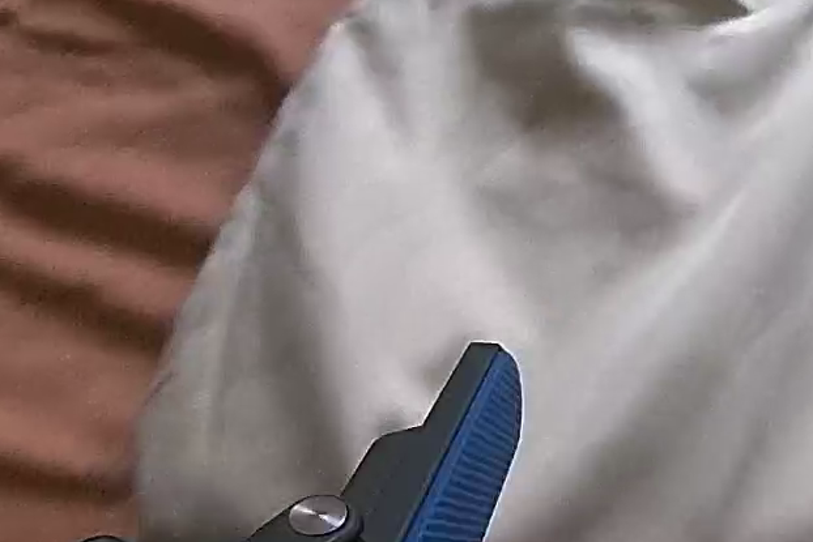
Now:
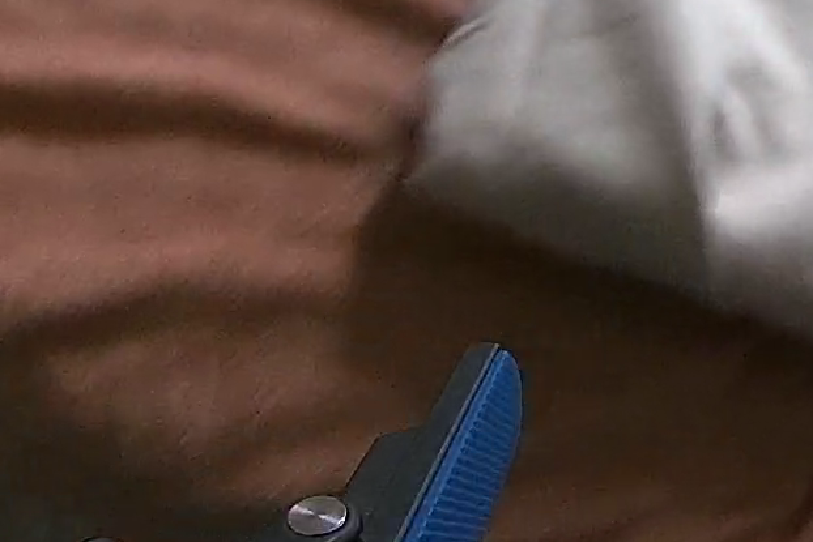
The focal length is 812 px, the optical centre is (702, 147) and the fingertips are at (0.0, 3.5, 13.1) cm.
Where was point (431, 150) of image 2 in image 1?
[143, 516]
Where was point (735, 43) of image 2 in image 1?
[438, 321]
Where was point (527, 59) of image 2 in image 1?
[209, 409]
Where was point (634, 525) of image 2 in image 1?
out of view
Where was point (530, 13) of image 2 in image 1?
[211, 352]
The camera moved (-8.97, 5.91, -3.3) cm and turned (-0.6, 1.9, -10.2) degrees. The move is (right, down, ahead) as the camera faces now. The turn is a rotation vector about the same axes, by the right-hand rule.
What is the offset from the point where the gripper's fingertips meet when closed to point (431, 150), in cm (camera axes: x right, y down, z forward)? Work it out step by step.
Match in image 1: (143, 516)
Lens distortion: too large to triangulate
Estimated depth ≈ 17.4 cm
Right of the camera ≈ -6.0 cm
Down from the camera ≈ 0.1 cm
From the fingertips = (right, down, depth) - fingertips = (-6.0, 0.1, 17.4) - (0.0, 3.5, 13.1) = (-6.0, -3.4, 4.3) cm
Between the fingers? no
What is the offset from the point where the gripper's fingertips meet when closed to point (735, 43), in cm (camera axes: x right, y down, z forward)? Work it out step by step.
Match in image 1: (438, 321)
Lens distortion: large, but it has little effect on this depth
Corrected for the turn = (438, 321) rotated by (0.6, -1.9, 10.2) degrees = (382, 262)
Parallax in x = 382 - 735 = -353 px
Pixels from centre = 382 - 702 = -320 px
Depth = (focal length × move right - pixels from centre × move ahead) / parallax = (812 × (-8.97) - (-320) × (-3.3)) / (-353) = (-7283.64 - 1056) / (-353) = -8339.64 / (-353) = 23.6 cm
Right of the camera = (x - centre x) × depth / focal length = (735 - 702) × 23.6 / 812 = 1.0 cm
Down from the camera = (y - centre y) × depth / focal length = (43 - 147) × 23.6 / 812 = -3.0 cm
From the fingertips = (right, down, depth) - fingertips = (1.0, -3.0, 23.6) - (0.0, 3.5, 13.1) = (1.0, -6.5, 10.5) cm
Between the fingers? no
